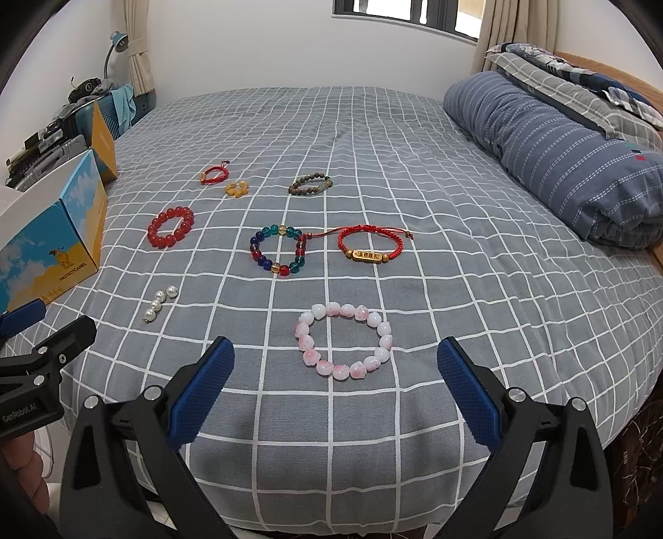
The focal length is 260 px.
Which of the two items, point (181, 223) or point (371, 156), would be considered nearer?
point (181, 223)

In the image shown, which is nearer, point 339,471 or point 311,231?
point 339,471

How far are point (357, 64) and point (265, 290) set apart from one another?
116.7 centimetres

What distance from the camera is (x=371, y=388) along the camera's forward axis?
0.560ft

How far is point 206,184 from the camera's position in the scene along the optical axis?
1.221ft

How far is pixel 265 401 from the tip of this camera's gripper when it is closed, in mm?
80

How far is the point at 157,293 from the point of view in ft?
0.673

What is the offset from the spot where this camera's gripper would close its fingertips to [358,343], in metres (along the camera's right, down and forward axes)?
(0.015, 0.021, 0.067)

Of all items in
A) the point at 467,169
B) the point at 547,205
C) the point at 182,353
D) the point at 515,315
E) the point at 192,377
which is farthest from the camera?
the point at 467,169

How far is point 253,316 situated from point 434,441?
0.569ft

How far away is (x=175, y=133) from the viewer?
664 mm

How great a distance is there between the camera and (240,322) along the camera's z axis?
0.655ft

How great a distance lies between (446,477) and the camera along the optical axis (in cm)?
12.1

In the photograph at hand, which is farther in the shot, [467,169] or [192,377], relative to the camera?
[467,169]

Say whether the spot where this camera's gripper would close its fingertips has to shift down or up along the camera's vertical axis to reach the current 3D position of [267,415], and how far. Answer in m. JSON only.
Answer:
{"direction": "down", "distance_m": 0.062}

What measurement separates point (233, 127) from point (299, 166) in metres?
0.432

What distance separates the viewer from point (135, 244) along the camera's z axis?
0.259 meters

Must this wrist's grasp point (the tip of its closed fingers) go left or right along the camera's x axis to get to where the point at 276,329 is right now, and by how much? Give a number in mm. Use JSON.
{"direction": "left", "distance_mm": 51}

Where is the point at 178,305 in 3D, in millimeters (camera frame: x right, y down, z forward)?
(-151, 33, 205)

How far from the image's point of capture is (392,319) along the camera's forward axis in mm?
216

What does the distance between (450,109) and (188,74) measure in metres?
1.266

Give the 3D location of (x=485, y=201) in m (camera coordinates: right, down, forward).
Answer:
(0.251, -0.118, 0.375)

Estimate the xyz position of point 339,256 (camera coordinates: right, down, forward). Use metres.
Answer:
(0.000, -0.015, 0.264)

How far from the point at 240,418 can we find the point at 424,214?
315 millimetres

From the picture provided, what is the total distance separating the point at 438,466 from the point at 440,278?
182 mm

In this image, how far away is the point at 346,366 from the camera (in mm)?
178

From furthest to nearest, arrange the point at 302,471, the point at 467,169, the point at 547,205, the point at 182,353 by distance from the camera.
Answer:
1. the point at 467,169
2. the point at 547,205
3. the point at 182,353
4. the point at 302,471
